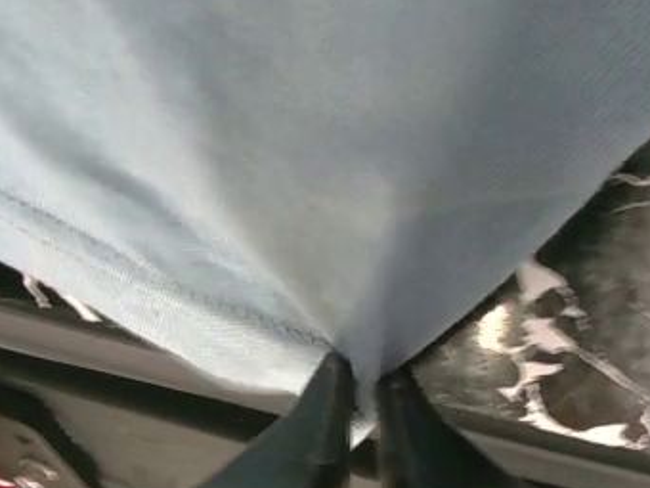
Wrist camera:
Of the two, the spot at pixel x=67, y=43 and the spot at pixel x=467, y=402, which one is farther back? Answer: That's the spot at pixel x=467, y=402.
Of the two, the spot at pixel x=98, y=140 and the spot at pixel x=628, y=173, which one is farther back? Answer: That's the spot at pixel x=98, y=140.
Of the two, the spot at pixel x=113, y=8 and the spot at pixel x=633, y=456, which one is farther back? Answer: That's the spot at pixel x=633, y=456.
